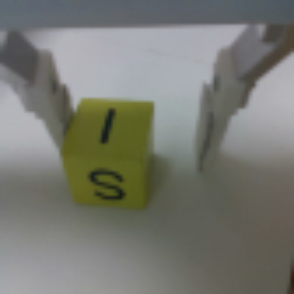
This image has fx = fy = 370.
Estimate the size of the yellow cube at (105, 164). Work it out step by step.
Real size ≈ 4.7 cm
Opposite edges: (102, 205), (111, 100)
Apparent size = √((111 - 102)² + (205 - 100)²) = 105 px
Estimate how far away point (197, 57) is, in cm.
24.3
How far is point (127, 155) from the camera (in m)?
0.14
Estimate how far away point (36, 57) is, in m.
0.14
